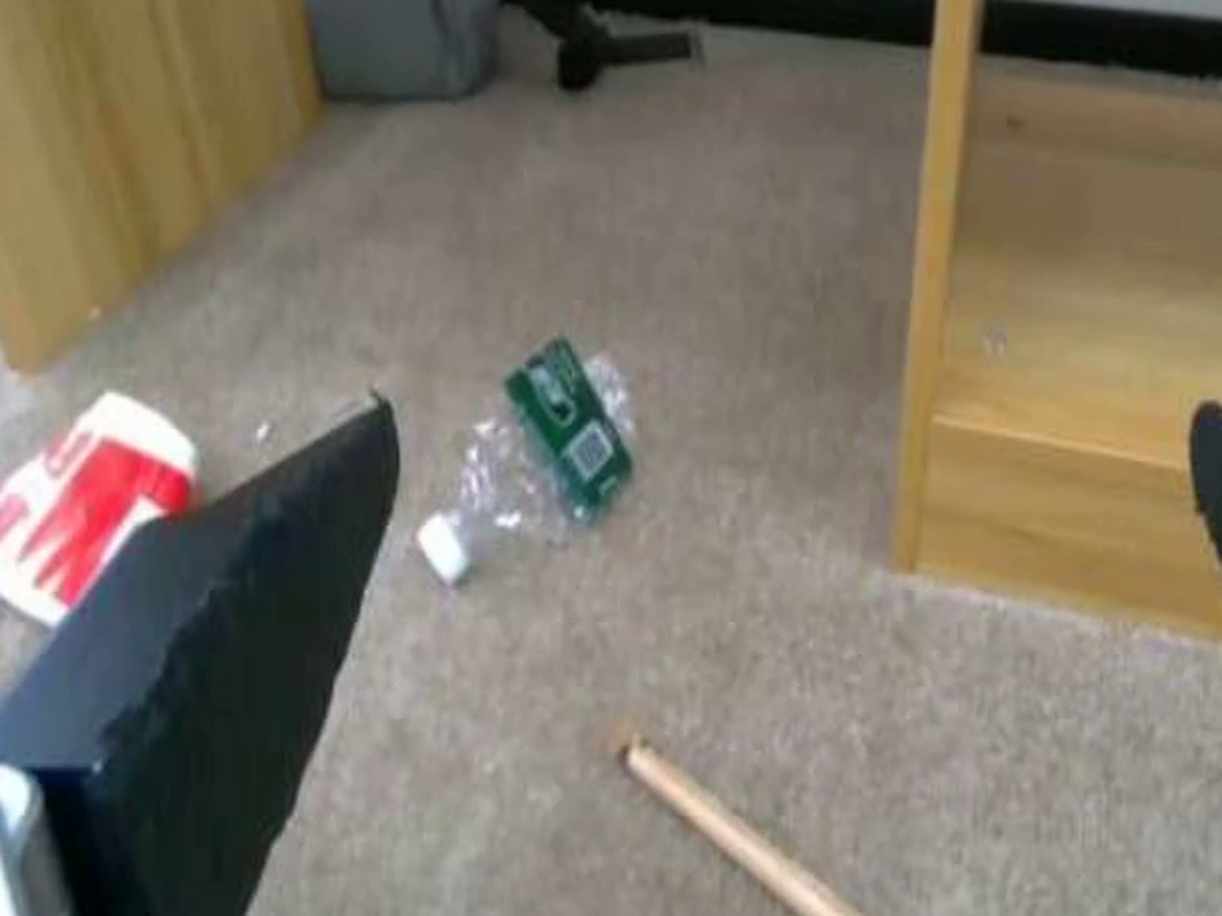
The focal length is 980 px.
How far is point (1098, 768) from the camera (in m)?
0.506
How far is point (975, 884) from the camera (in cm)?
46.8
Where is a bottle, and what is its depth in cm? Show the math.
Location: (546, 462)
Edge pixels: (452, 585), (614, 367)
Size in pixels = sqrt((614 - 452)^2 + (585 - 367)^2) = 272 px
Physical size ≈ 18.1 cm
Distance = focal length * physical size / size in pixels = 980 * 18.1 / 272 = 65.2 cm
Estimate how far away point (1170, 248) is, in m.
0.644
